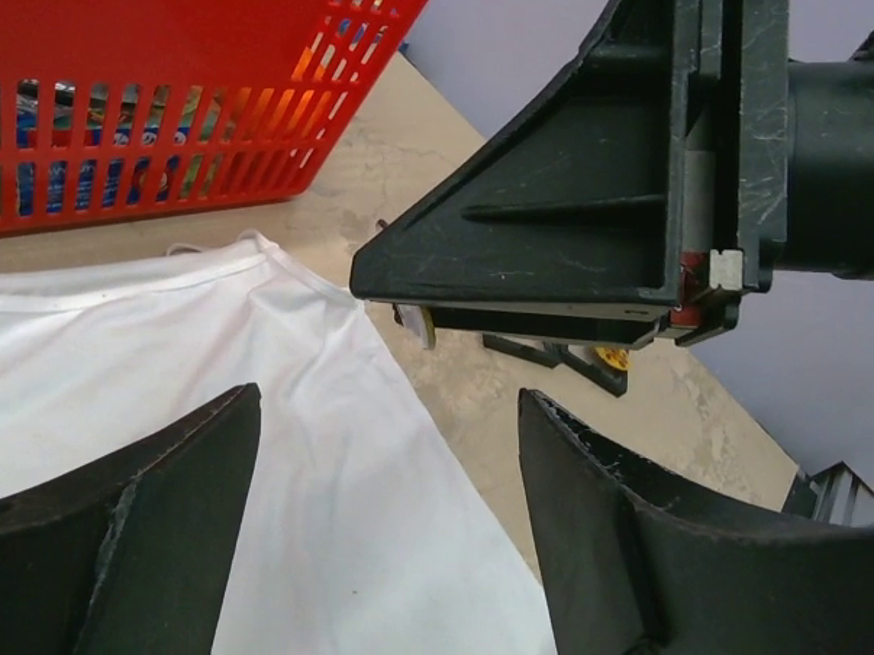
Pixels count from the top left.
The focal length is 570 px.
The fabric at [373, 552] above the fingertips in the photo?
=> no
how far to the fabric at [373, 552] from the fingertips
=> ~18.0 centimetres
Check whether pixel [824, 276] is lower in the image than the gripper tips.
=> no
